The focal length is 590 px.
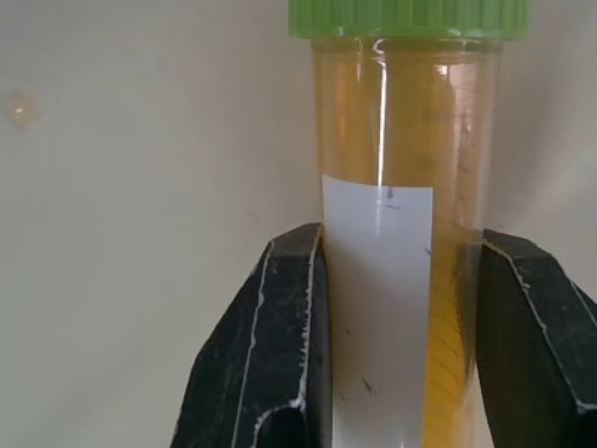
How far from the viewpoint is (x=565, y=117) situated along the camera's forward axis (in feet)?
0.350

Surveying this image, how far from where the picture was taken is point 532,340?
68 mm

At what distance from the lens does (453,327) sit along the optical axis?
0.279ft

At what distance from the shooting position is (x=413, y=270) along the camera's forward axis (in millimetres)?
81

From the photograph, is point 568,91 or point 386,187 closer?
point 386,187

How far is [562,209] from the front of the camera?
0.367 feet

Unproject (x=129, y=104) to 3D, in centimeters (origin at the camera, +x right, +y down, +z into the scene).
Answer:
(-3.5, -2.5, 12.5)

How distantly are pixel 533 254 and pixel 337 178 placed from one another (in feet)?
0.097

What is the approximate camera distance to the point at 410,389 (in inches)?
3.39

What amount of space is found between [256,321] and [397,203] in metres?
0.025

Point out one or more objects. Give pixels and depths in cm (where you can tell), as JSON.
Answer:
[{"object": "clear green-capped yellow tube", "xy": [401, 181]}, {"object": "white label", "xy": [379, 330], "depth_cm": 8.4}, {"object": "yellow test tube", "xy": [404, 226], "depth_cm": 7.9}]

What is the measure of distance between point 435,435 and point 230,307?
0.040 m

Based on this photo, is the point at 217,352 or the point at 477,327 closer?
the point at 217,352

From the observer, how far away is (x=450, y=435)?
91 millimetres

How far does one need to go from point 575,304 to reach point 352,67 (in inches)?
1.65

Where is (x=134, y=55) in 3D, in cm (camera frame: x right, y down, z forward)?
(-3.4, -3.5, 12.1)

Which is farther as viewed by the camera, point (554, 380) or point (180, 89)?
point (180, 89)

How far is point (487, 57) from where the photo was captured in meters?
0.079
